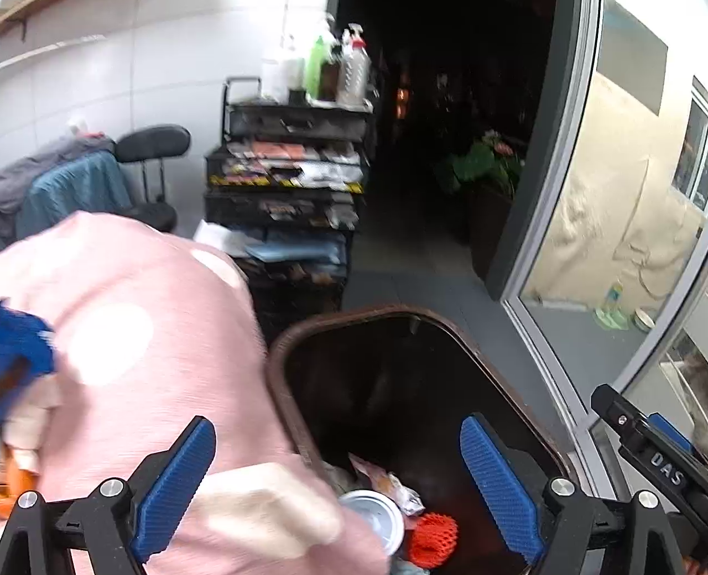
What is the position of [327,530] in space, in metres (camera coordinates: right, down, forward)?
(-0.012, 0.113, 0.129)

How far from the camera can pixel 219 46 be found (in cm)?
93.4

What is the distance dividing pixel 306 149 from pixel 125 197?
84.0cm

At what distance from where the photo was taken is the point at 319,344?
0.337 m

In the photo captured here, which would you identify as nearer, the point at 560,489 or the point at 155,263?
the point at 560,489

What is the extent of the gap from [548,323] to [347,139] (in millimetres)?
1328

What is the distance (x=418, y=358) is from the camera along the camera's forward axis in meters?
0.393

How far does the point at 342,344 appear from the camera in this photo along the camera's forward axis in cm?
35.5

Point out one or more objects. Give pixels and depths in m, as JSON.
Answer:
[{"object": "pink spotted cushion", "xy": [127, 308], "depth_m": 0.220}]

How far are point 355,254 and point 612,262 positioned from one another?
1512 mm

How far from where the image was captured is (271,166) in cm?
62.5

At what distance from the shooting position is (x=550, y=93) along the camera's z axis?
113.9cm

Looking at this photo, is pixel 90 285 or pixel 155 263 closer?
pixel 90 285

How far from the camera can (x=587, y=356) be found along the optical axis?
132.1 centimetres

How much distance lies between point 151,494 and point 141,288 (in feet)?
0.752

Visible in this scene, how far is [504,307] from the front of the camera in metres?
1.642

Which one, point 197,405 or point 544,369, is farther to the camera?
point 544,369

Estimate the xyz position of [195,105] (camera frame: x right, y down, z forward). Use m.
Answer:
(-0.580, -0.705, 1.051)
